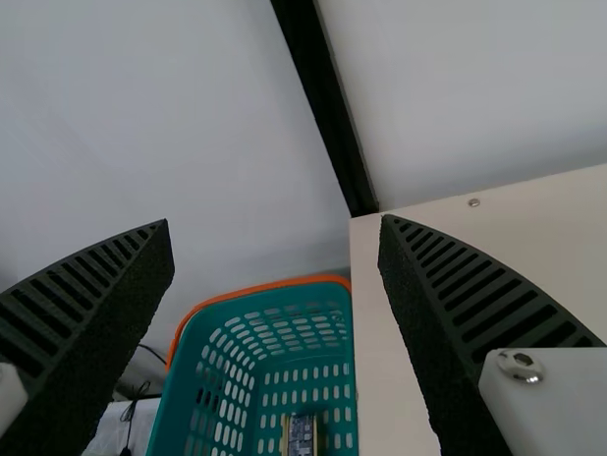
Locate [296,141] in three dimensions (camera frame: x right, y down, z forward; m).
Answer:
(-0.010, -0.118, 0.518)

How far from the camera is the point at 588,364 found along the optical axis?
6.8cm

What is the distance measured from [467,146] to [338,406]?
44.4 centimetres

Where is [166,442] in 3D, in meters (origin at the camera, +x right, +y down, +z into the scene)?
(-0.172, 0.269, 0.478)

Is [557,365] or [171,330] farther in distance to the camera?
[171,330]

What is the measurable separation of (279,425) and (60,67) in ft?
1.975

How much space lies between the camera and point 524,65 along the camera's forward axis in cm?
44.7

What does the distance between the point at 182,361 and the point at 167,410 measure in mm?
70

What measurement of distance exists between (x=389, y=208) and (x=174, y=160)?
330 millimetres

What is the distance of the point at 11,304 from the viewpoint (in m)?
0.084

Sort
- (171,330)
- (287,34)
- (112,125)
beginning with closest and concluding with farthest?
(287,34), (112,125), (171,330)

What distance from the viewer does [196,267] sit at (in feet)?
2.354

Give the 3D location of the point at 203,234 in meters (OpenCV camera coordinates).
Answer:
(-0.170, 0.011, 0.652)

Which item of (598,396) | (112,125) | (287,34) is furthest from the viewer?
(112,125)

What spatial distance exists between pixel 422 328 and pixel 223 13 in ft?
1.362

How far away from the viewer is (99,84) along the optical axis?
1.513 feet

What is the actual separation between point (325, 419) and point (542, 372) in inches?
24.27

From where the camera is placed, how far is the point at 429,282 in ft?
0.318

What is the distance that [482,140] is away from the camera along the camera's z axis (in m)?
0.516

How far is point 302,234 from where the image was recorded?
64.8 centimetres

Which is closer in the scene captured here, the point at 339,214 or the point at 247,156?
the point at 247,156

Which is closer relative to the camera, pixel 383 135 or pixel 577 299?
pixel 577 299

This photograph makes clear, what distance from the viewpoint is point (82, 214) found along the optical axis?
61.7 centimetres
